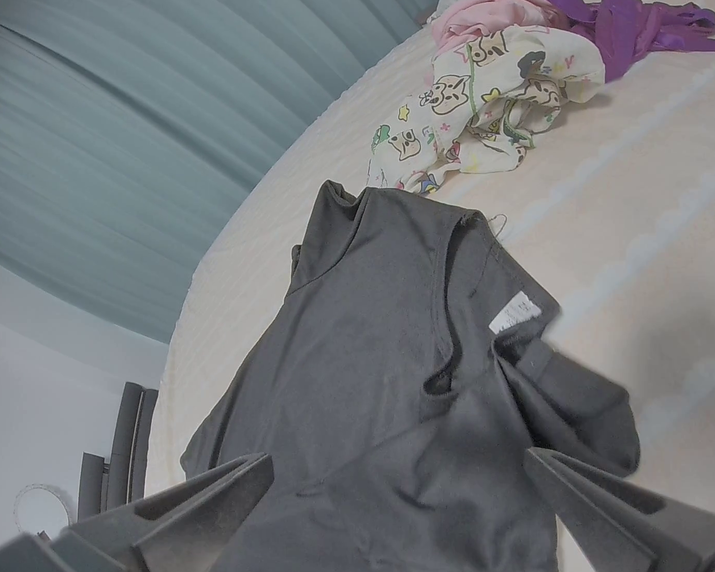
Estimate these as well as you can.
d_depth(the point at (378, 192), the point at (537, 468)) ... 23 centimeters
closest to lens, the point at (421, 157) or the point at (317, 532) ... The point at (317, 532)
front-most of the point at (609, 270), the point at (477, 516) ... The point at (477, 516)
